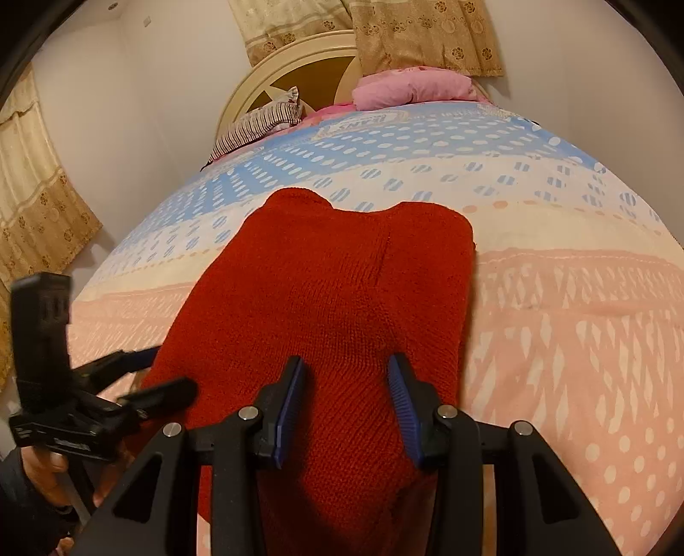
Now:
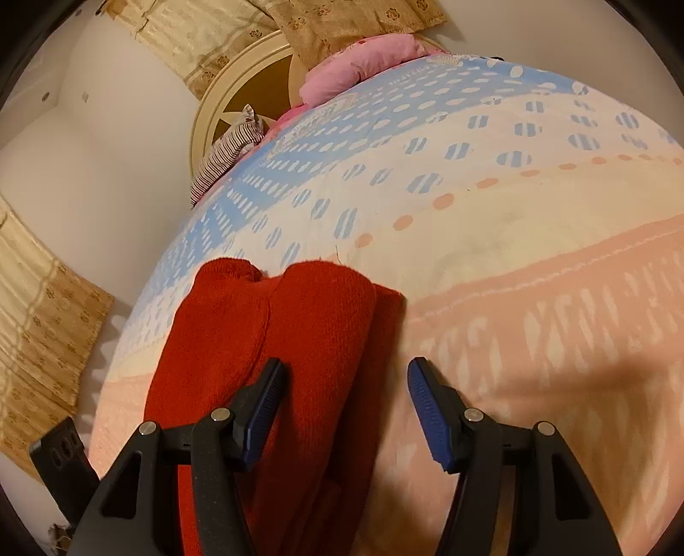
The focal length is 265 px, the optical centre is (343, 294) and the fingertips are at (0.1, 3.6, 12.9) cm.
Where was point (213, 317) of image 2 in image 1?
[308, 230]
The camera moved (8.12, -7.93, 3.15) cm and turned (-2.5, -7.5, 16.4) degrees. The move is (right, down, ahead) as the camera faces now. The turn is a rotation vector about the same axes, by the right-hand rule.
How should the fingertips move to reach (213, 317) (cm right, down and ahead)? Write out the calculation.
In image 1: (308, 230)
Lens distortion: too large to triangulate
Depth by eye: about 17.8 cm
Right of the camera: about -9.6 cm
Down from the camera: about 1.7 cm
Offset = (right, down, depth) - fingertips = (-9.6, 1.7, 17.8) - (0.1, 3.6, 12.9) = (-9.7, -1.9, 4.9) cm
Between the fingers? no
